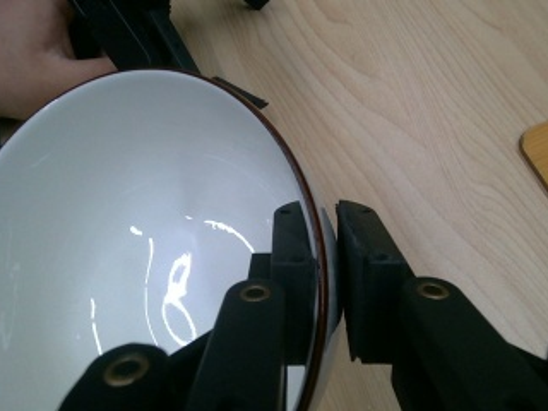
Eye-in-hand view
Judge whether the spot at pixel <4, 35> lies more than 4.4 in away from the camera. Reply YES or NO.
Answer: YES
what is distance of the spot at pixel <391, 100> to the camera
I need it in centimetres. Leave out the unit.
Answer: 25
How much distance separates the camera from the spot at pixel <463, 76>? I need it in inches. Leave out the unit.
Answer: 10
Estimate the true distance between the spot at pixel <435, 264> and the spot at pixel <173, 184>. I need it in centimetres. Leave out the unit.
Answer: 15
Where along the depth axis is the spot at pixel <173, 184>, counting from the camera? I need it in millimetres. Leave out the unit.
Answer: 177
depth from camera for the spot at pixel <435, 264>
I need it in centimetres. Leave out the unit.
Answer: 21
